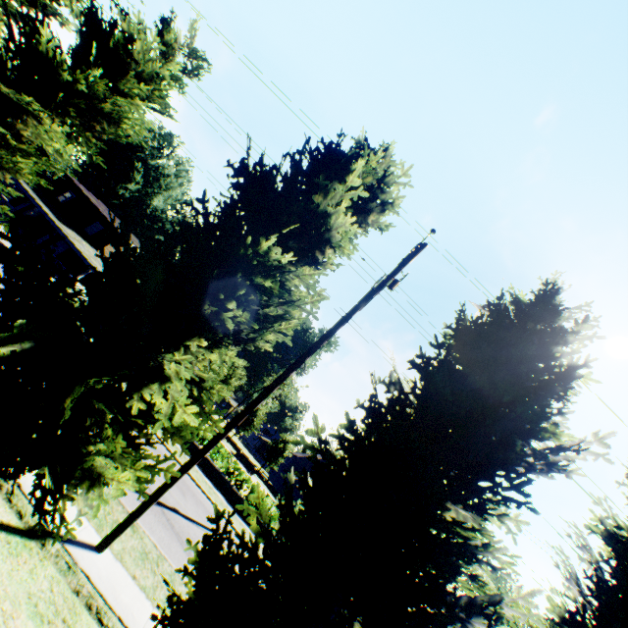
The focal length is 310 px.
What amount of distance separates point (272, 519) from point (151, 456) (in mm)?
19895

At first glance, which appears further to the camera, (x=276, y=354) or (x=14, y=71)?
(x=276, y=354)

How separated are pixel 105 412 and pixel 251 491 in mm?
19115

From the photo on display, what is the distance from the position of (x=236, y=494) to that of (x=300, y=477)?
1764 centimetres

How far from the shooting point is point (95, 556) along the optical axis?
20.8 ft

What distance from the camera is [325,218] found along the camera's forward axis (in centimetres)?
620

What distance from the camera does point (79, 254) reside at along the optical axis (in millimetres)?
27828

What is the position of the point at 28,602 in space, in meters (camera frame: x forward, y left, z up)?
(4.65, 4.22, -4.28)

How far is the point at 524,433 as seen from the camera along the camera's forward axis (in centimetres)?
496

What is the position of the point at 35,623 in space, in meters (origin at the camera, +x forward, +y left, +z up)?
(4.52, 4.00, -4.45)

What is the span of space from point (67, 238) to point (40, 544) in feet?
99.4

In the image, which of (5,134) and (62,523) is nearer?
(62,523)

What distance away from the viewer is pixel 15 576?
15.6 ft

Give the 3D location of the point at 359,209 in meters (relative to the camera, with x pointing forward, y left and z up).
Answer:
(7.50, -1.09, 2.49)

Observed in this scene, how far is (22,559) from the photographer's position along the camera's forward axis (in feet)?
16.6

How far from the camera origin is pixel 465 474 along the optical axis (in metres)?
5.51

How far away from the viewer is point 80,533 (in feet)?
21.3

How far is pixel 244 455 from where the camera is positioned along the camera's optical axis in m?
45.6

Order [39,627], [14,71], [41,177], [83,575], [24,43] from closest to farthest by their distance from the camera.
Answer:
[39,627], [83,575], [24,43], [14,71], [41,177]

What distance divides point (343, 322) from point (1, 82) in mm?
8622

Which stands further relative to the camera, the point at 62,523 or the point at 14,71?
the point at 14,71

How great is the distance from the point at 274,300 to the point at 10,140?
6.05 m

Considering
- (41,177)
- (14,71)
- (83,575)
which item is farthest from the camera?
(41,177)
